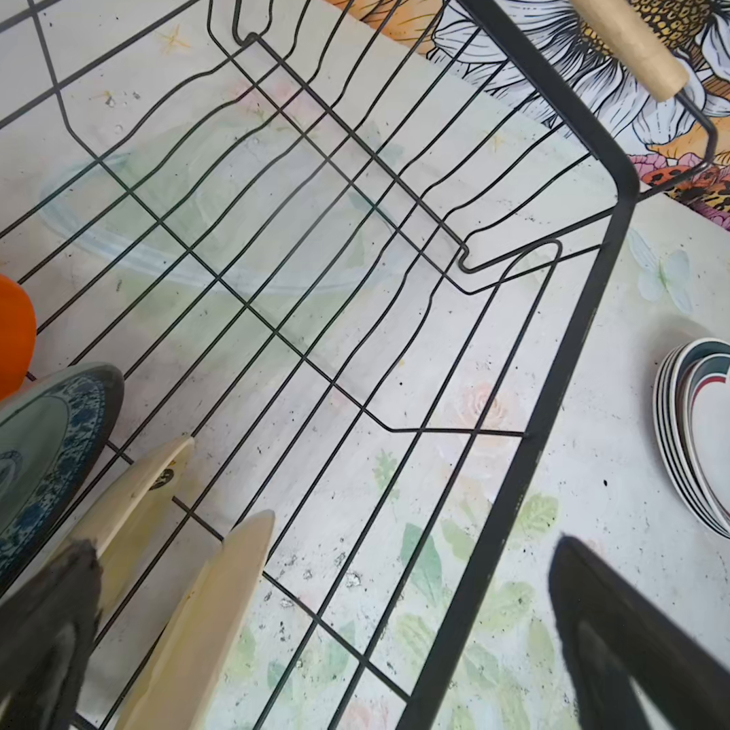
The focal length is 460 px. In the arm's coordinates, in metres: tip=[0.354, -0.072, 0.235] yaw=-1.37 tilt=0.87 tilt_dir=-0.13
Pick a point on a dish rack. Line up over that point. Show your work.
Dish rack: pixel (273, 215)
Where the gripper would land: (196, 513)
Gap right in the image ~ 0.039 m
Gap up in the image ~ 0.198 m
Image right, in the arm's axes = (cos(yaw), sin(yaw)) = (cos(-1.37), sin(-1.37)) = (0.199, -0.980)
Image up, in the arm's axes = (-sin(yaw), cos(yaw)) = (0.980, 0.199)
Move = gap right * image right + gap up * image up = 0.039 * (0.199, -0.980) + 0.198 * (0.980, 0.199) = (0.202, 0.001) m
Goal = tip + move = (0.354, -0.072) + (0.202, 0.001) = (0.556, -0.071) m
Length of the move = sqrt(0.202**2 + 0.001**2) = 0.202 m
Lined up before moving (within 0.02 m)? 0.202 >= 0.02, so no
